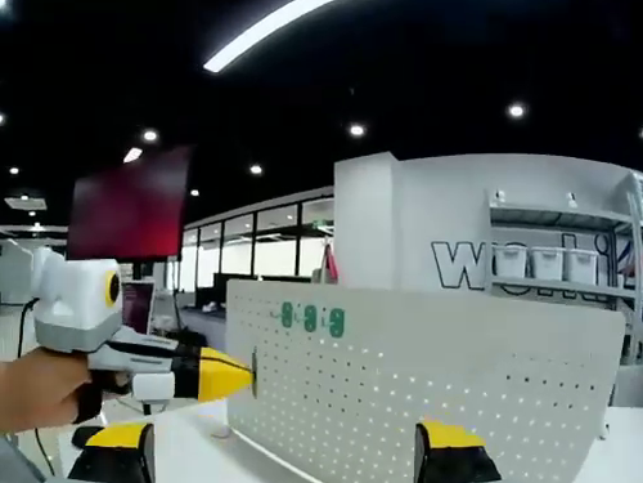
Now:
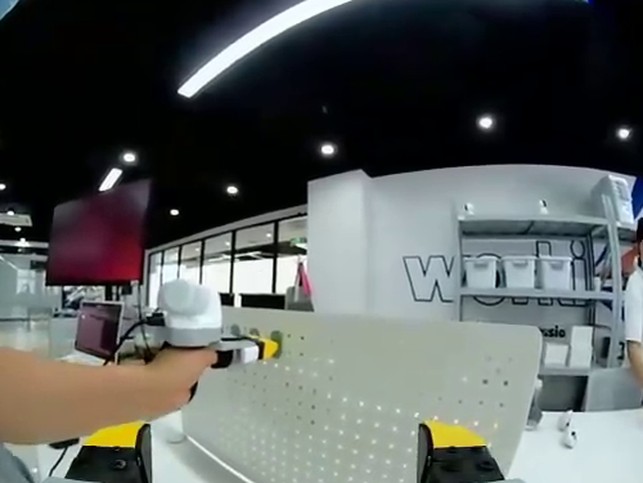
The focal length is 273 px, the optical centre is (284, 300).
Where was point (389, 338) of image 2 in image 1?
[498, 324]
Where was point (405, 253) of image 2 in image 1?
[434, 238]
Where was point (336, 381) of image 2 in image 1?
[437, 371]
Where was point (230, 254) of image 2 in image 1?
[251, 236]
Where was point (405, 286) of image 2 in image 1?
[433, 272]
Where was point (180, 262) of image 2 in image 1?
[199, 243]
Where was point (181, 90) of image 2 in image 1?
[208, 65]
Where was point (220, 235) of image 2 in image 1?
[240, 216]
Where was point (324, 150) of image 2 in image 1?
[353, 130]
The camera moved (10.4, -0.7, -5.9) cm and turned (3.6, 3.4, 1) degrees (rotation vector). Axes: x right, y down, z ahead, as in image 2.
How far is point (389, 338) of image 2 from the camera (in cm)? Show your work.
Same point in image 1: (498, 324)
Lens distortion: too large to triangulate
Depth ≈ 31.2 cm
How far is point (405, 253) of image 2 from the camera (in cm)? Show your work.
Same point in image 1: (434, 238)
Lens distortion: too large to triangulate
Depth ≈ 255.3 cm
